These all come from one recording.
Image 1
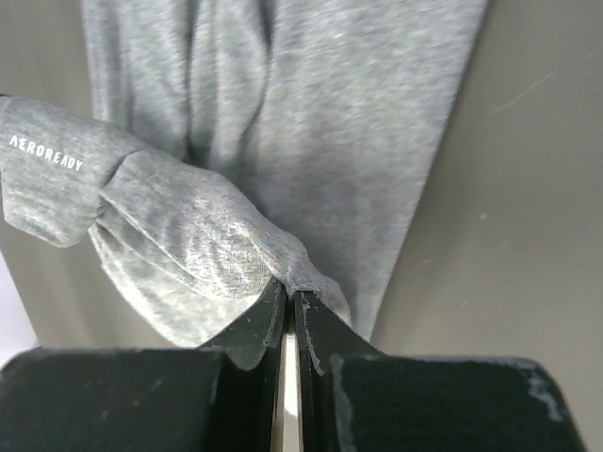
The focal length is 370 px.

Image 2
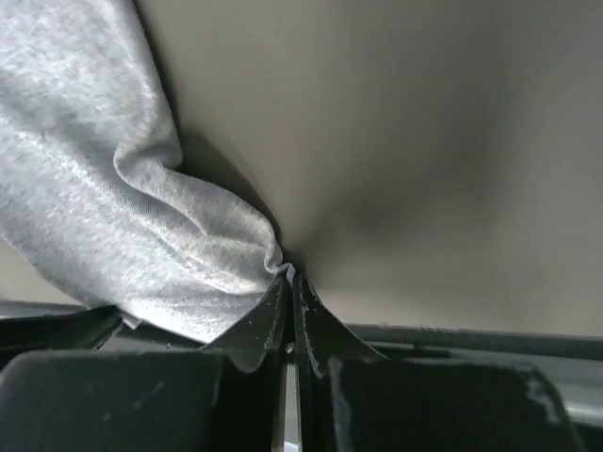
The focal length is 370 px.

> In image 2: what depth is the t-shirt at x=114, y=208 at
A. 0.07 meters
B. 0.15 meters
B
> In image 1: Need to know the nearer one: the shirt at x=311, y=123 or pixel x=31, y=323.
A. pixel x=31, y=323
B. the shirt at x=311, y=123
B
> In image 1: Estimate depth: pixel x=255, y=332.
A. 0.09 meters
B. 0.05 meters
A
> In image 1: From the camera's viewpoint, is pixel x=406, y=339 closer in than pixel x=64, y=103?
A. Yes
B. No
A
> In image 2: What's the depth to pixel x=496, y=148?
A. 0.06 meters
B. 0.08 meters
B
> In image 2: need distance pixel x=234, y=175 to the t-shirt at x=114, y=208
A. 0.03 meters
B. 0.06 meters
B
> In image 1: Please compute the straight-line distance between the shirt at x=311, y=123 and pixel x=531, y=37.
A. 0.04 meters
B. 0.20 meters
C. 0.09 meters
C
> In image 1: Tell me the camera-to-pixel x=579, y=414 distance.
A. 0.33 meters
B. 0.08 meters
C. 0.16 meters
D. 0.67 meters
C
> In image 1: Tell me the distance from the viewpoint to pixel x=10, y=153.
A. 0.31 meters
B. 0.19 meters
B
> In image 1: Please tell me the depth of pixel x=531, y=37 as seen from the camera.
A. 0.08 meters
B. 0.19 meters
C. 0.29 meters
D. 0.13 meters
D
